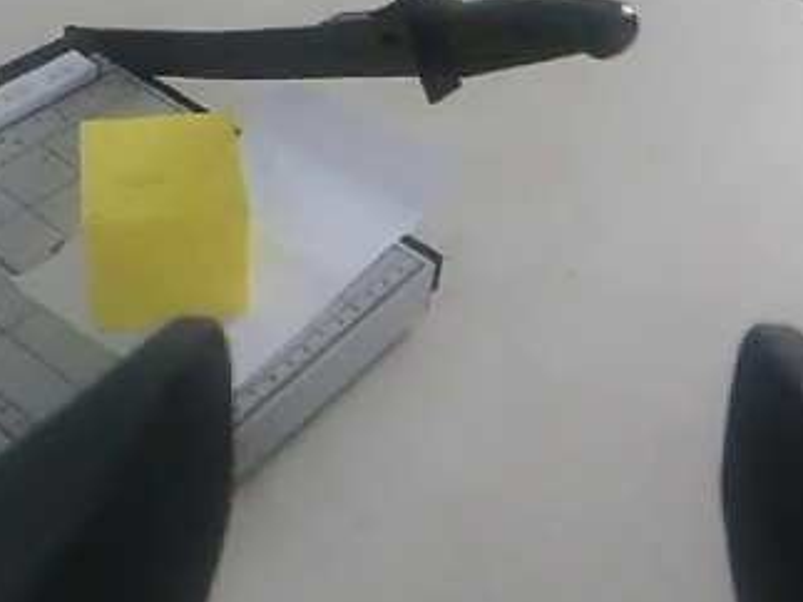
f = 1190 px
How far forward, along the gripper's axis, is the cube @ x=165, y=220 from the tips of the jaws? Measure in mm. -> approx. 312 millimetres
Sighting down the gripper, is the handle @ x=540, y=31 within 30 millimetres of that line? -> no
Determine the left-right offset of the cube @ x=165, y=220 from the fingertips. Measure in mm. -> 116 millimetres left
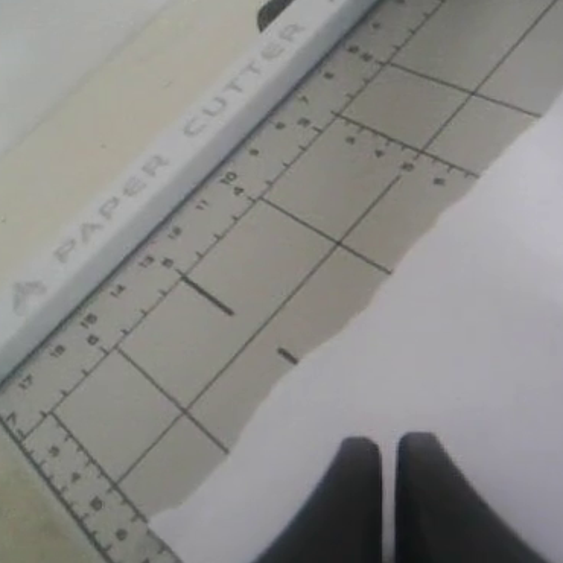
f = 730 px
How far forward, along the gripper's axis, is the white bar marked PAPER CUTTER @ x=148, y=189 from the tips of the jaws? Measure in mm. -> approx. 86 millimetres
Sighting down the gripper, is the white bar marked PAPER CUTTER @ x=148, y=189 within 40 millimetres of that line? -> no
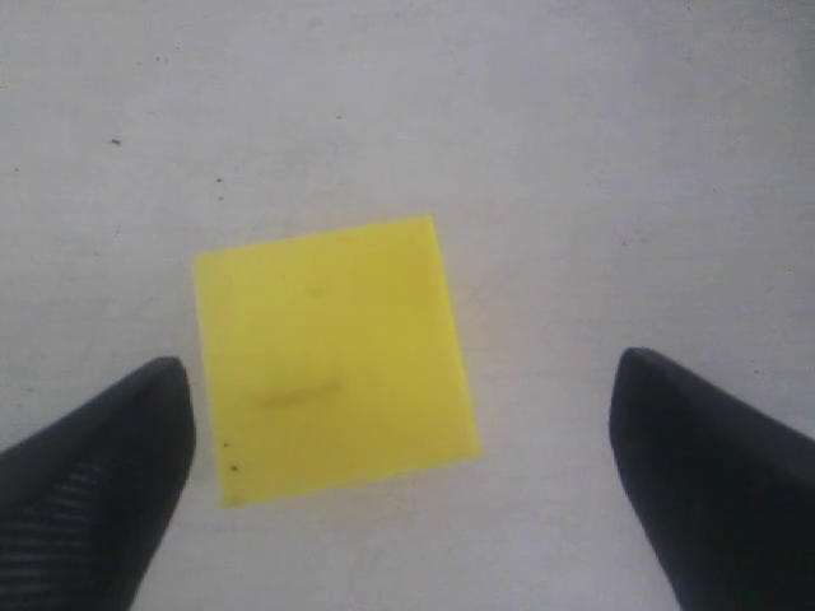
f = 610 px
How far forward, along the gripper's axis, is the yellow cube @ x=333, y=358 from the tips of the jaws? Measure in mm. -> approx. 31 millimetres
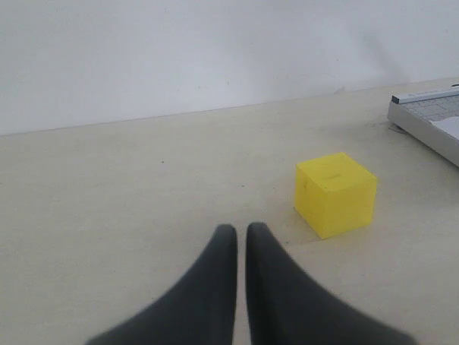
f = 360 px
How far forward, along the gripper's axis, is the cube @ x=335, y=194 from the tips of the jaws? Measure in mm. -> approx. 224 millimetres
